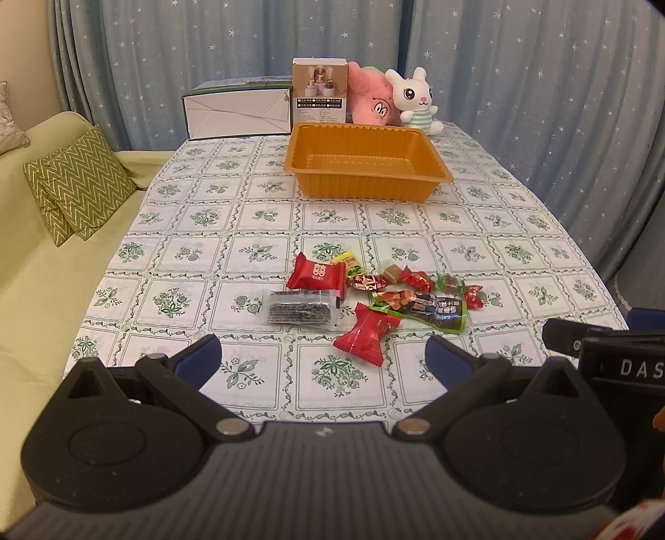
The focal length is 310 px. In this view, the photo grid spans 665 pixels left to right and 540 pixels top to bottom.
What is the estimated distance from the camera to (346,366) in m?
0.30

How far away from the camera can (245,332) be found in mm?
322

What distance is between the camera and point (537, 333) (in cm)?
31.5

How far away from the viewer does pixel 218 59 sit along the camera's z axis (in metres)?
0.88

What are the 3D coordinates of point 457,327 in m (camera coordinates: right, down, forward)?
(0.148, 0.072, 0.316)

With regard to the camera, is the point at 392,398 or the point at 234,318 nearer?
the point at 392,398

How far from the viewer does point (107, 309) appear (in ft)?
1.08

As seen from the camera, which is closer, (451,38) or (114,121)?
(451,38)

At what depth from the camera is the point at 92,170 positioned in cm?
93.7

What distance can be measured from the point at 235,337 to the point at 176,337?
0.229 feet

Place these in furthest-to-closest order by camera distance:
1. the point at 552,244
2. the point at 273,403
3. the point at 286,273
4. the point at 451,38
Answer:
the point at 451,38 > the point at 552,244 > the point at 286,273 > the point at 273,403

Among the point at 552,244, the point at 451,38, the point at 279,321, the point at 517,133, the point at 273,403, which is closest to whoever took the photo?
the point at 273,403

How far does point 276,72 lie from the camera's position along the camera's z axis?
93.4 centimetres

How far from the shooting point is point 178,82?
96.8 centimetres

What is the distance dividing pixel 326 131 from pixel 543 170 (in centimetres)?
90.6

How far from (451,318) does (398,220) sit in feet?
0.66

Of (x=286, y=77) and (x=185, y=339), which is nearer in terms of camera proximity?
(x=185, y=339)

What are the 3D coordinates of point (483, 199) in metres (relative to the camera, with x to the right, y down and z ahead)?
(0.311, -0.123, 0.535)

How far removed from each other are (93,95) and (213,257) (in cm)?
132.2

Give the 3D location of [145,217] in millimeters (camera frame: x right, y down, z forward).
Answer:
(-304, -77, 464)

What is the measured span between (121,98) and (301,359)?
139.7cm

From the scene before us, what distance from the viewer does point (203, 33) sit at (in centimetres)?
81.1

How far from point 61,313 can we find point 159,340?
0.72 metres
